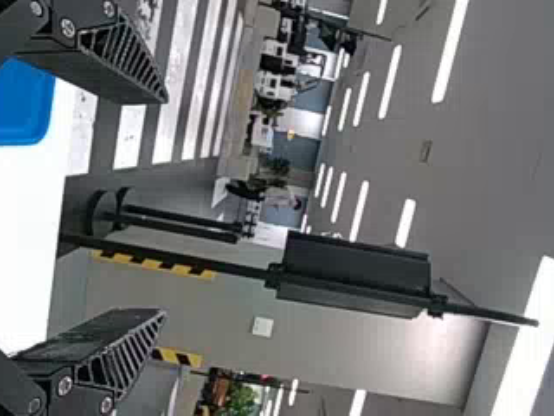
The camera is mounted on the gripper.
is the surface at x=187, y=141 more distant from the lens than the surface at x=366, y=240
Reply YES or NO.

NO.

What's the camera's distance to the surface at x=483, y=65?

Roughly 327 cm.

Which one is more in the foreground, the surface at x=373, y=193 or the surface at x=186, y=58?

The surface at x=186, y=58.

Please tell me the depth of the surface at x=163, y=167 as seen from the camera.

Roughly 356 cm.

